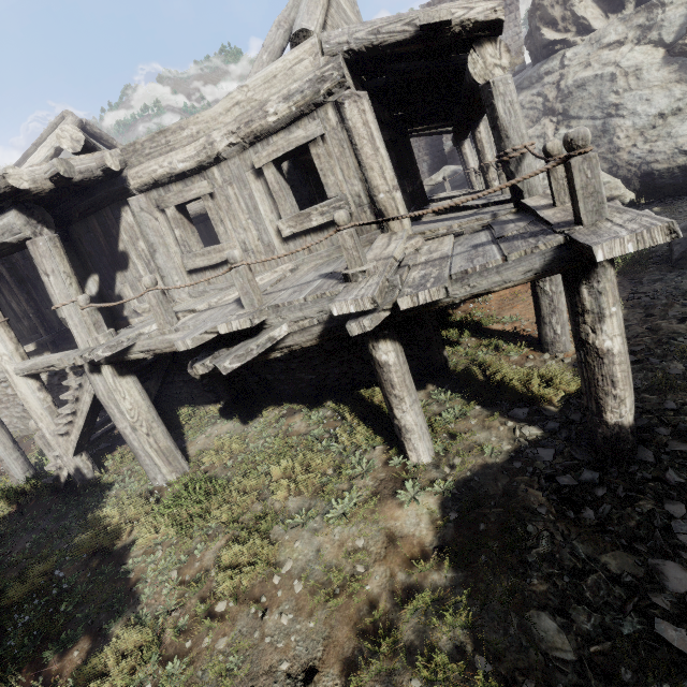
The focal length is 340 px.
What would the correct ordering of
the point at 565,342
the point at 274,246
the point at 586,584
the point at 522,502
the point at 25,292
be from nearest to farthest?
the point at 586,584 → the point at 522,502 → the point at 565,342 → the point at 274,246 → the point at 25,292

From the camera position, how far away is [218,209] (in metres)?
6.58

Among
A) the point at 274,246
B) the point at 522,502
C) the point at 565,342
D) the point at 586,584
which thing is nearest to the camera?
the point at 586,584

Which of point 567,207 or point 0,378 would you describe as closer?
point 567,207

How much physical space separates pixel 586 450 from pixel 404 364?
2289 millimetres

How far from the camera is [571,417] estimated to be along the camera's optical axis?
4461mm

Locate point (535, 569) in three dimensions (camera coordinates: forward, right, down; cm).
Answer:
(311, 173, 205)

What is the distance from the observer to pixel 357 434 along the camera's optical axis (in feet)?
18.5

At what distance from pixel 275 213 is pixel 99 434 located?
22.2ft

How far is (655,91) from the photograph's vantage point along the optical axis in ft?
34.0

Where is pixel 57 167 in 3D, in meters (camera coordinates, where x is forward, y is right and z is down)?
(5.25, -4.37, -2.68)

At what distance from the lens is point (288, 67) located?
526cm

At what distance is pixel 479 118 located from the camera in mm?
7953

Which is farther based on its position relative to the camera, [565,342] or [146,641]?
[565,342]

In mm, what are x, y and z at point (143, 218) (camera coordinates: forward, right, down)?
(6941, -4046, -2527)

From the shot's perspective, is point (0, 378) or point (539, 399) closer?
point (539, 399)

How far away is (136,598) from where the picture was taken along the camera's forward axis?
4379mm

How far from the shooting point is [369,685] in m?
2.80

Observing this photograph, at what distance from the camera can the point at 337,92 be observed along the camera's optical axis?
516 cm

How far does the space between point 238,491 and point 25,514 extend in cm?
556

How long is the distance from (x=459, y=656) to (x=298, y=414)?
4715 mm

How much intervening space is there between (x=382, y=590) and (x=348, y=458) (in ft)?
6.60

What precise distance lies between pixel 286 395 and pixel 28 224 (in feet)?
17.3
